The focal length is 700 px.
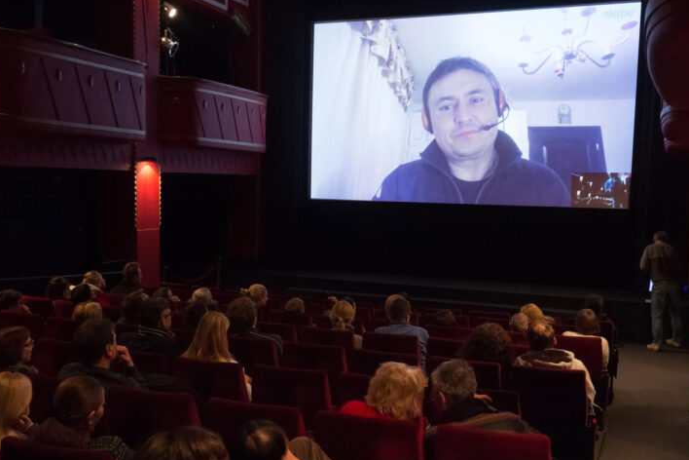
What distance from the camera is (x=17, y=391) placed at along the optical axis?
272 centimetres

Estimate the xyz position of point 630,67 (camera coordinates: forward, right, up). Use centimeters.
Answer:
(1069, 436, 247)

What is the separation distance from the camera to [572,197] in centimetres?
1114

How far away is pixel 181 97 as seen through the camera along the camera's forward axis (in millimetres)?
11267

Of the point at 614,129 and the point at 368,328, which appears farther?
the point at 614,129

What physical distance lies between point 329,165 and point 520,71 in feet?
12.8

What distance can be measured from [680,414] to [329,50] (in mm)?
9153

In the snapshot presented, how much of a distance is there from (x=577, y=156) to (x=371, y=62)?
400 cm

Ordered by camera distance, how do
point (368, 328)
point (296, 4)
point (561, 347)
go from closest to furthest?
point (561, 347) → point (368, 328) → point (296, 4)

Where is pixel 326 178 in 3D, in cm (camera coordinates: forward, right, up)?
(1326, -34, 96)

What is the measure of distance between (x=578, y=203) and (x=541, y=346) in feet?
23.1

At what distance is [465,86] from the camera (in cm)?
1158

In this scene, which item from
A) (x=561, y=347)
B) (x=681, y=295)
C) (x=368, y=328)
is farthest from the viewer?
(x=681, y=295)

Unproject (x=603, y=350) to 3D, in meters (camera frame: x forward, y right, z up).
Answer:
(5.38, 2.01, -0.93)

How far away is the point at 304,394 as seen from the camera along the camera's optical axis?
380cm

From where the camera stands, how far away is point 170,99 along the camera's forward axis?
11.3 metres

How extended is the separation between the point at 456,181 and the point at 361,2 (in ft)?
12.9

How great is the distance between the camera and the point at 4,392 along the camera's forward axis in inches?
107

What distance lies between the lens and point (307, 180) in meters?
13.6

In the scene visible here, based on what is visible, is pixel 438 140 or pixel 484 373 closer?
pixel 484 373

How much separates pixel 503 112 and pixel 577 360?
7.22 meters

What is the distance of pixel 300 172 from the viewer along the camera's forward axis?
44.7 ft

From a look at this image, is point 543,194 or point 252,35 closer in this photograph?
point 543,194
